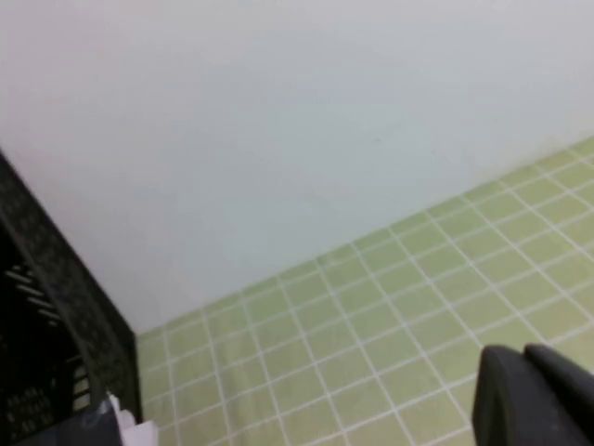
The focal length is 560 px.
<question>How far from the camera would you say point (586, 391) is? A rough figure will do. Say it as you would aloud.</question>
<answer>Nine centimetres</answer>
<question>I'm trying to tell which is farther from the camera, point (343, 85) or point (208, 298).</question>
<answer>Point (208, 298)</answer>
<question>the depth at point (242, 308)? A rough figure will do. Say it as you would aloud.</question>
<answer>Sixty-one centimetres</answer>
<question>Need depth of point (432, 241) from the camera. A rough figure will do. Say it as you would aloud.</question>
<answer>Sixty-one centimetres</answer>
<question>What's the distance from my viewpoint to point (83, 49)? A rough figure will do. Say it as you would aloud.</question>
<answer>Forty-six centimetres</answer>
<question>How far off is point (343, 85) from point (432, 241)? A rough figure will do. Say it as you would aloud.</question>
<answer>Twenty centimetres</answer>
